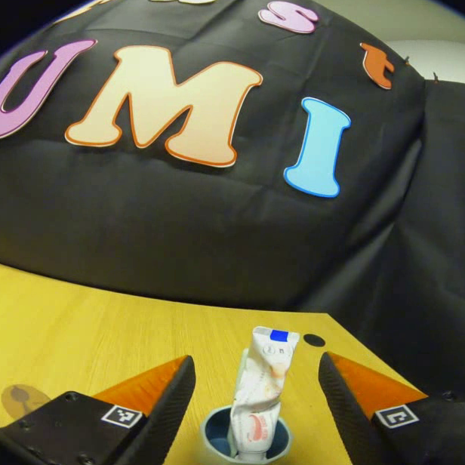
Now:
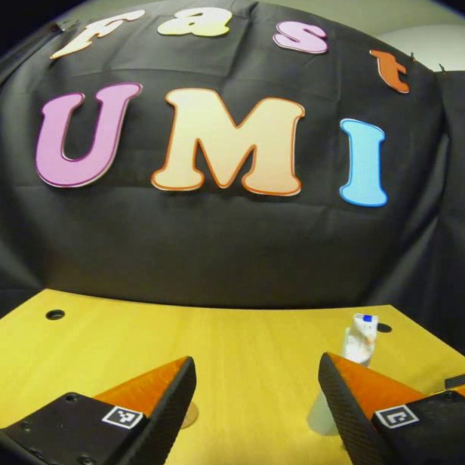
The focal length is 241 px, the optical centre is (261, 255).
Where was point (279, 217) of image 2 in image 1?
[205, 191]
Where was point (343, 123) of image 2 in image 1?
[306, 101]
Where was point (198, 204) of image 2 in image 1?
[110, 164]
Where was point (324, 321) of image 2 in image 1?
[244, 324]
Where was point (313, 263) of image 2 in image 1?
[237, 254]
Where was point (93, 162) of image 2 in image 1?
[20, 113]
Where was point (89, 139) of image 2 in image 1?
[28, 90]
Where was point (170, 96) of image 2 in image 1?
[120, 51]
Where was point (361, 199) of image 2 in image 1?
[308, 185]
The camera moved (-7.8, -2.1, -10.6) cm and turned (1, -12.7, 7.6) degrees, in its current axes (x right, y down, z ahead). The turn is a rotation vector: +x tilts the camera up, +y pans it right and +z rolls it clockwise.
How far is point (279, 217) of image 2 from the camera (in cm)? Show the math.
Match in image 1: (205, 191)
Lens distortion: too large to triangulate
Depth ~ 60.1 cm
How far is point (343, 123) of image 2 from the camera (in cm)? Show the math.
Match in image 1: (306, 101)
Lens distortion: too large to triangulate
Depth ~ 56.0 cm
